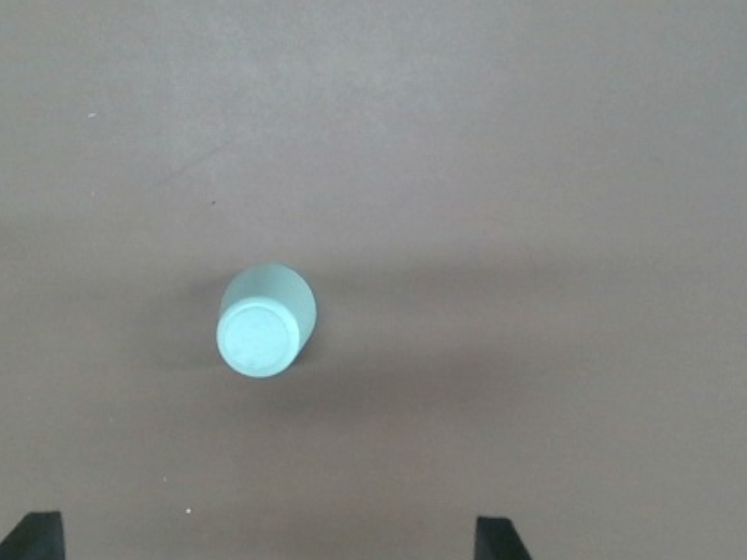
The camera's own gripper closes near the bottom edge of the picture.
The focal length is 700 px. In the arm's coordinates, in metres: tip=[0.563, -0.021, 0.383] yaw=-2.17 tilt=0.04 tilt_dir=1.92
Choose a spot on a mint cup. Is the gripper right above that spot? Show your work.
Mint cup: pixel (269, 321)
Spot straight below the gripper: (315, 284)
Gap right in the image: about -0.028 m
Gap up in the image: about -0.009 m
Image right, in the arm's axes = (cos(yaw), sin(yaw)) = (cos(-2.17), sin(-2.17)) = (-0.564, -0.826)
Image up, in the arm's axes = (-sin(yaw), cos(yaw)) = (0.826, -0.564)
Move = gap right * image right + gap up * image up = -0.028 * (-0.564, -0.826) + (-0.009) * (0.826, -0.564) = (0.008, 0.028) m
New position = tip + move = (0.563, -0.021) + (0.008, 0.028) = (0.571, 0.007) m
Distance to move = sqrt(0.008^2 + 0.028^2) = 0.029 m
Lined up (within 0.02 m)? 0.029 >= 0.02, so no
